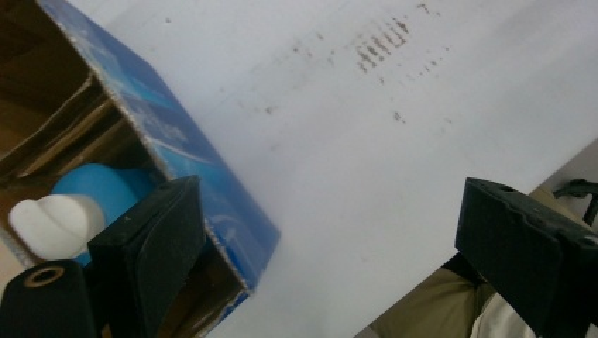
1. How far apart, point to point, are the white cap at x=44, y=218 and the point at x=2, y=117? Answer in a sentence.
The segment joining the white cap at x=44, y=218 and the point at x=2, y=117 has a length of 160 millimeters.
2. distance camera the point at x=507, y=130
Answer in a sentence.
Looking through the camera, the point at x=507, y=130 is about 347 millimeters away.
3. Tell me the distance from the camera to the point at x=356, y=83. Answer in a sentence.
The camera sees the point at x=356, y=83 at a depth of 346 millimeters.
